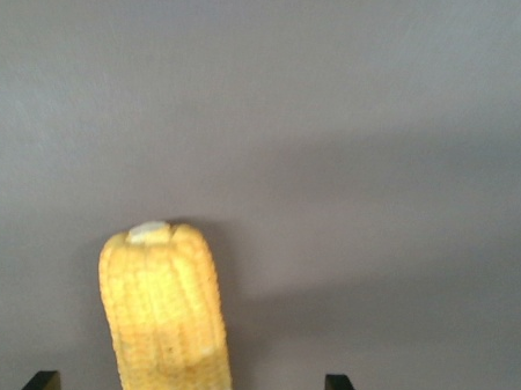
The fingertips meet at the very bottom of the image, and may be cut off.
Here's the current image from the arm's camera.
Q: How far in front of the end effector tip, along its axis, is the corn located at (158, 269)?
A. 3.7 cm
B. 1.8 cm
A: B
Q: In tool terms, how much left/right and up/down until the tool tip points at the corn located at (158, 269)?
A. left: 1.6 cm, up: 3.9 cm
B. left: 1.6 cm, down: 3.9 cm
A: A
